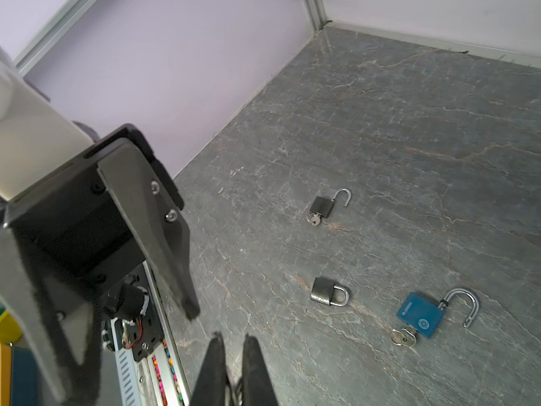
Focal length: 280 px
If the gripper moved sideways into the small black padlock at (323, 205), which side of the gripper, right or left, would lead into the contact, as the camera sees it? right
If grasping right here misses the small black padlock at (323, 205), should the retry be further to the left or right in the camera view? right
